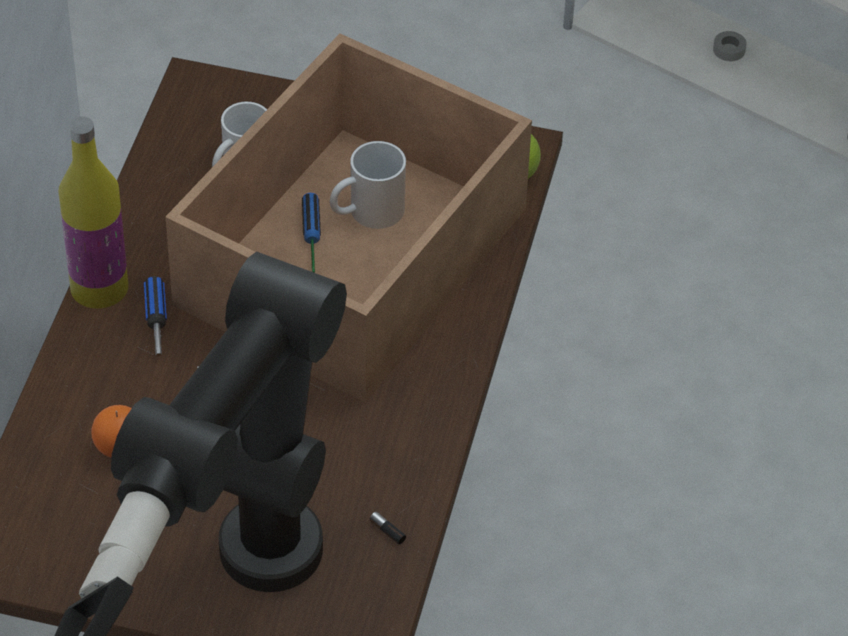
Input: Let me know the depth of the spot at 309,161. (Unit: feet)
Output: 11.8 ft
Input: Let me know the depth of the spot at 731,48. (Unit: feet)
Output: 15.4 ft
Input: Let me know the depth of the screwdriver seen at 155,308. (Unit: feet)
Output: 11.2 ft
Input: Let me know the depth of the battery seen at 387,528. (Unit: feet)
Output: 10.5 ft
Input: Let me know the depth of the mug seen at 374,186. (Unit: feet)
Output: 11.4 ft
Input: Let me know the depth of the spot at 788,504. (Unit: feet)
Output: 13.3 ft
